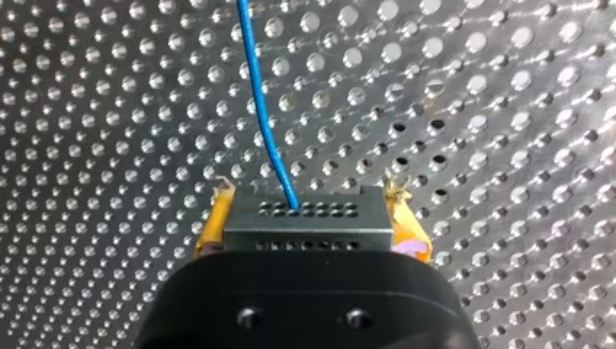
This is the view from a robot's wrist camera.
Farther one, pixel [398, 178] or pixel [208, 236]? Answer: That's pixel [398, 178].
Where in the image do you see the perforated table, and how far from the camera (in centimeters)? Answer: [471, 109], 22.1 cm
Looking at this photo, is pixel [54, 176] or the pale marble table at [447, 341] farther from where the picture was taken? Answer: I can't tell, because I don't see any pale marble table.
